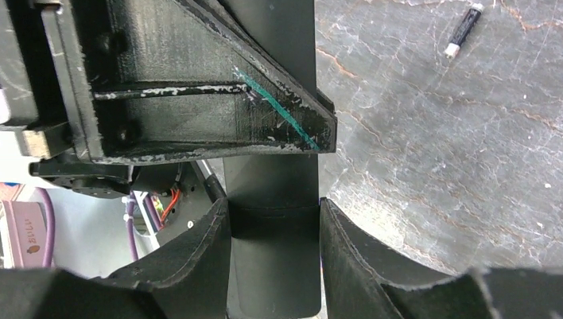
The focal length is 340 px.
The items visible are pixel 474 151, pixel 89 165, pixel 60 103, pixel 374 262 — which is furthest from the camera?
pixel 89 165

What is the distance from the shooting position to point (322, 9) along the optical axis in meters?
0.349

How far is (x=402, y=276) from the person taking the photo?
0.223ft

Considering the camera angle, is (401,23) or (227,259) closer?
(227,259)

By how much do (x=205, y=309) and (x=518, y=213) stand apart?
0.231 m

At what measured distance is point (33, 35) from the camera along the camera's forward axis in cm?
10.2

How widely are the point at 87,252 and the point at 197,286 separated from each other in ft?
1.741

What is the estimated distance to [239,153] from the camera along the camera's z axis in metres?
0.123

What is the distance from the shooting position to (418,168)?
0.271 m

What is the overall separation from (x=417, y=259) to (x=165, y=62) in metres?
0.230

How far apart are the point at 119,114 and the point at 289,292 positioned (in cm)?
9.8

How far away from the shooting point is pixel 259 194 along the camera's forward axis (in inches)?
5.36

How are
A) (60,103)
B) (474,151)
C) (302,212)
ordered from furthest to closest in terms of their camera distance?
1. (474,151)
2. (302,212)
3. (60,103)

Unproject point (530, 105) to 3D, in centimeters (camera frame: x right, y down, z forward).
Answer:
(17.2, -3.7, 23.6)

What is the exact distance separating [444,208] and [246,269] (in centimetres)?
17.3

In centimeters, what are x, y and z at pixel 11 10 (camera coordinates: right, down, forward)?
(-7.6, -4.2, 9.6)

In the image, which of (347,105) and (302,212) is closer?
(302,212)

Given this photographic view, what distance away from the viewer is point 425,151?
270 mm

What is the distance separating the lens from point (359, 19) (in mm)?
324

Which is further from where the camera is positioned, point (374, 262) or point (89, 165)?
point (89, 165)

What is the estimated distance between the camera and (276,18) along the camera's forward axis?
0.116 meters

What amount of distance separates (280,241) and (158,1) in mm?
97

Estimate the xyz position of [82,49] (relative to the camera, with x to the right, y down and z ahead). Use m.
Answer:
(-0.060, -0.033, 0.102)
